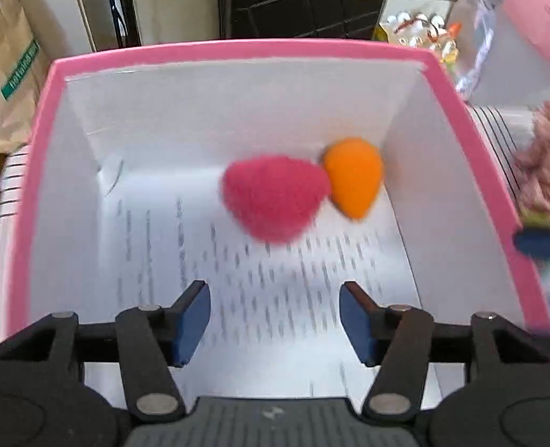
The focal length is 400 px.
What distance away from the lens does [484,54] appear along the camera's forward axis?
1.008 metres

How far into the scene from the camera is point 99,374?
203 mm

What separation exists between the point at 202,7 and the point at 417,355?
101.7 centimetres

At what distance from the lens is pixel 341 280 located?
244 mm

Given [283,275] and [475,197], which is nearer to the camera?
[475,197]

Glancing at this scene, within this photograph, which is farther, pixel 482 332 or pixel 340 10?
pixel 340 10

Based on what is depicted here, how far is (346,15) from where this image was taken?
0.758m

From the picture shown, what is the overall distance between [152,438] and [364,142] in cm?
23.0

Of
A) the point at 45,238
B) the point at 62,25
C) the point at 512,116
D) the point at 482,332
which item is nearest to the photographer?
the point at 482,332

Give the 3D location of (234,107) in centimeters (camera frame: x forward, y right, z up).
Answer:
(21.6, -2.3, 6.5)

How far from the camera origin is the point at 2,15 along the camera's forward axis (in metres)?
0.658

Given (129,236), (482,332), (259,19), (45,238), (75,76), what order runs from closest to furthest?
(482,332) → (45,238) → (75,76) → (129,236) → (259,19)

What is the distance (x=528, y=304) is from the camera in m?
0.143

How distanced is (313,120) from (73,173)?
14.3 centimetres

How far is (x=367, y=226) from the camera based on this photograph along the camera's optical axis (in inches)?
10.31

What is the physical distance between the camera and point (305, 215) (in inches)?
9.38

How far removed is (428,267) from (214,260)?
13.1cm

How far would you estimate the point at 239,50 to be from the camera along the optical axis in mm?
182

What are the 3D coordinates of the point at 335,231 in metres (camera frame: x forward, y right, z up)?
(0.259, 0.040, -0.005)

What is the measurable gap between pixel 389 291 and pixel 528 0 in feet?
3.133

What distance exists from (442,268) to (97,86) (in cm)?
21.2

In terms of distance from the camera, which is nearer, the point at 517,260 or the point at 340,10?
the point at 517,260

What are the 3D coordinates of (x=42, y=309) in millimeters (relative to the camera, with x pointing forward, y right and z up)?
(138, -94, -36)
